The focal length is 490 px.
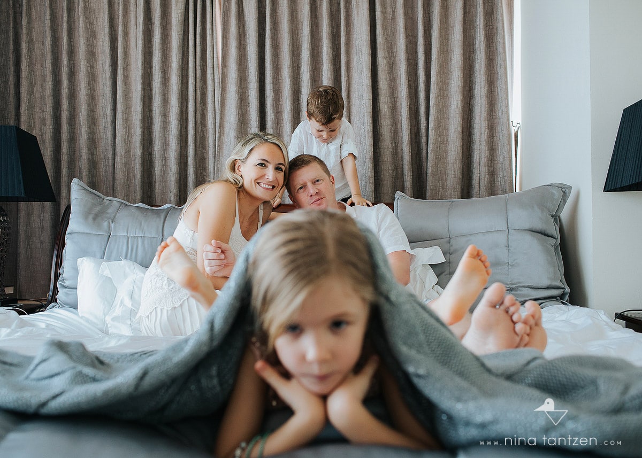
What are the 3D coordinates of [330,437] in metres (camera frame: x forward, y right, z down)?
(0.64, 0.01, 0.27)

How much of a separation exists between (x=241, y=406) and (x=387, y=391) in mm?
202

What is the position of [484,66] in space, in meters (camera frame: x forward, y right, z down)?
(2.74, 0.92, -0.92)

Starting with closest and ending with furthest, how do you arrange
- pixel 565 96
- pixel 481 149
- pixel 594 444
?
pixel 594 444 → pixel 565 96 → pixel 481 149

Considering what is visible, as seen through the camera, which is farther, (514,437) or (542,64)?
(542,64)

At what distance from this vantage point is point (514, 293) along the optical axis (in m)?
1.91

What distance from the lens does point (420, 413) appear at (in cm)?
64

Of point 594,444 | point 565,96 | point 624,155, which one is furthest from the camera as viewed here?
point 565,96

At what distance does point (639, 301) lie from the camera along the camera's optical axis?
6.41ft

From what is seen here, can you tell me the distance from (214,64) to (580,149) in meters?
2.00

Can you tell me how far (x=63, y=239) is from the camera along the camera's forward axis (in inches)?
94.1

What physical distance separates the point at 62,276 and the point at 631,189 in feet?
7.64

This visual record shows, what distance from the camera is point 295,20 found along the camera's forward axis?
9.29ft

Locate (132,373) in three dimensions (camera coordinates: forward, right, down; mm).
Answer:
(628, -243, 186)

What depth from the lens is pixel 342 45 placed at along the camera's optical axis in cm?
276

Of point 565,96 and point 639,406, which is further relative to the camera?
point 565,96

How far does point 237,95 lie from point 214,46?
1.15 feet

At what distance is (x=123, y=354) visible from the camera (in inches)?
33.1

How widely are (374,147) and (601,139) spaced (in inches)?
46.4

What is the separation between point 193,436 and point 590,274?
6.06 ft

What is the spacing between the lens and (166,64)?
112 inches

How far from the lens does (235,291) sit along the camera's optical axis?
652mm

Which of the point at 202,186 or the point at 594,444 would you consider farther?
the point at 202,186
